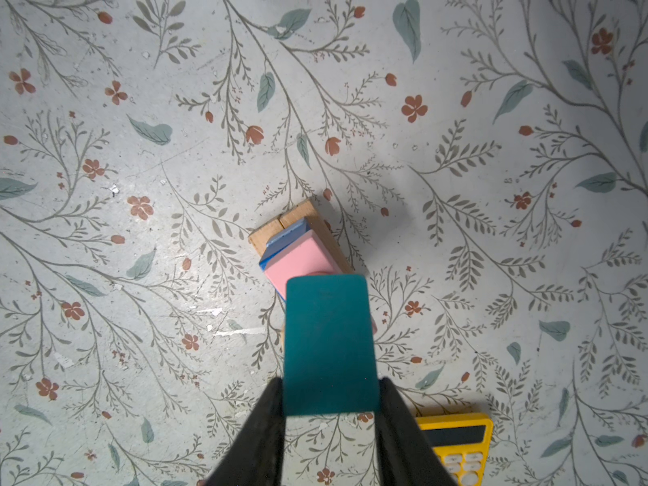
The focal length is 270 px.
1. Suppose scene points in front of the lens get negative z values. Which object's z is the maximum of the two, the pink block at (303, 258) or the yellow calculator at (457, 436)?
The pink block
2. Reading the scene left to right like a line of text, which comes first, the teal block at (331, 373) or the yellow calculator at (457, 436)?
The teal block
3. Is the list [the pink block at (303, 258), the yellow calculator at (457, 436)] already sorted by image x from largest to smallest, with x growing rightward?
No
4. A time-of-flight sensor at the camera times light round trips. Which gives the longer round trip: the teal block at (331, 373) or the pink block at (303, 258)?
The pink block
